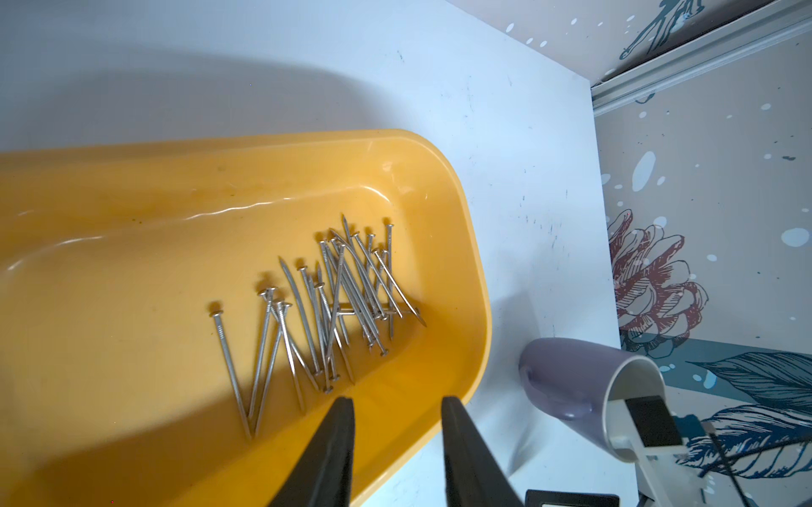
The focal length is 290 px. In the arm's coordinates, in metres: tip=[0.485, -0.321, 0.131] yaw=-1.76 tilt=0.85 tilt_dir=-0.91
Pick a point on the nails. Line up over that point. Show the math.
Nails: pixel (335, 306)
Where the gripper would land: (299, 351)
Error right in the image ~ 0.022 m
Error up in the image ~ 0.026 m
Image right, in the arm's axes = (cos(yaw), sin(yaw)) = (cos(-1.76), sin(-1.76)) = (-0.188, -0.982)
Image up, in the arm's axes = (-sin(yaw), cos(yaw)) = (0.982, -0.188)
Move = error right * image right + error up * image up = 0.022 * (-0.188, -0.982) + 0.026 * (0.982, -0.188) = (0.021, -0.026) m
Goal = tip + move = (0.485, -0.321) + (0.021, -0.026) = (0.506, -0.347) m
Distance to move = sqrt(0.021**2 + (-0.026)**2) = 0.033 m
Lined up before the move (within 0.02 m)? 0.033 >= 0.02, so no
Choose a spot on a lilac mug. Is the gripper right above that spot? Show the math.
Lilac mug: pixel (566, 381)
Where the gripper would land: (299, 351)
Error right in the image ~ 0.226 m
Error up in the image ~ -0.043 m
Image right, in the arm's axes = (cos(yaw), sin(yaw)) = (cos(-1.76), sin(-1.76)) = (-0.188, -0.982)
Image up, in the arm's axes = (-sin(yaw), cos(yaw)) = (0.982, -0.188)
Move = error right * image right + error up * image up = 0.226 * (-0.188, -0.982) + (-0.043) * (0.982, -0.188) = (-0.085, -0.214) m
Goal = tip + move = (0.485, -0.321) + (-0.085, -0.214) = (0.400, -0.535) m
Distance to move = sqrt((-0.085)**2 + (-0.214)**2) = 0.230 m
Lined up (within 0.02 m)? 0.230 >= 0.02, so no
